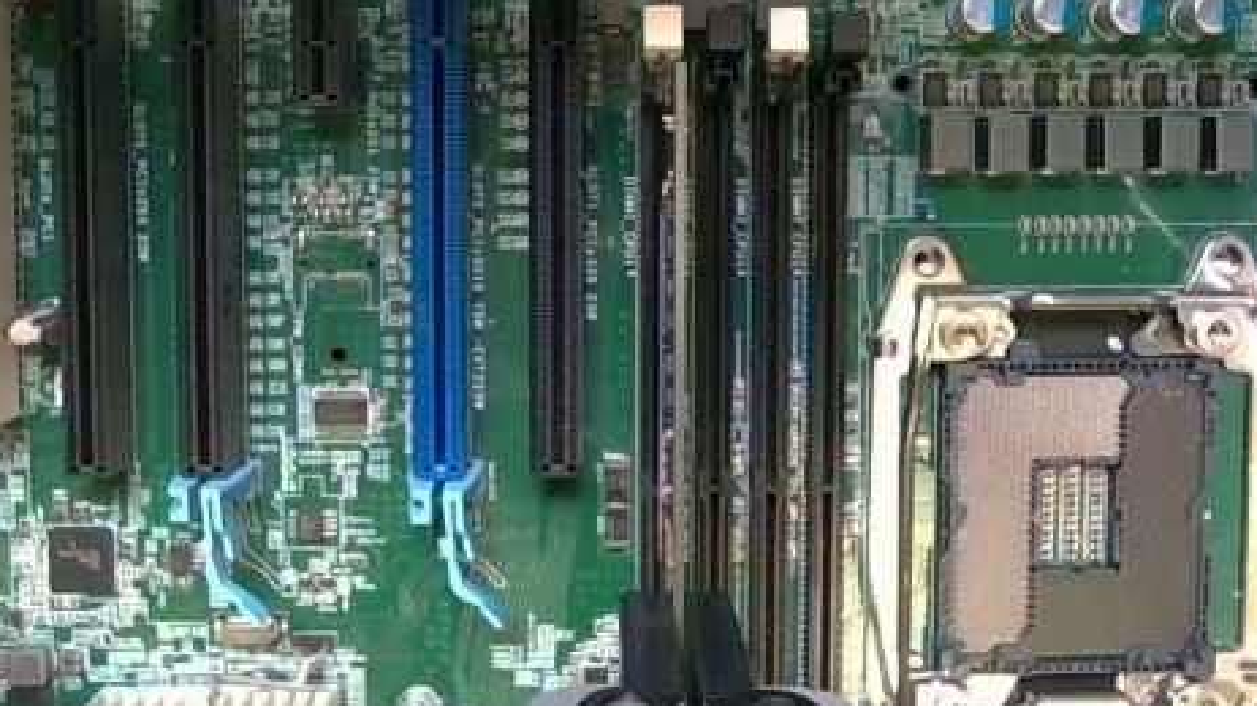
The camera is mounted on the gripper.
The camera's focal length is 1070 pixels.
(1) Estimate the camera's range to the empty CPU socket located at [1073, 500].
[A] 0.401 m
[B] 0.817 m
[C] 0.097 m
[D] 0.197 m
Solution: D
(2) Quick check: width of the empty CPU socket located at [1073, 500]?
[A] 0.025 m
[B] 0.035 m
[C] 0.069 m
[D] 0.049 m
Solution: D
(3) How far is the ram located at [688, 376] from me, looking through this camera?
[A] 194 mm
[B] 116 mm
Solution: A
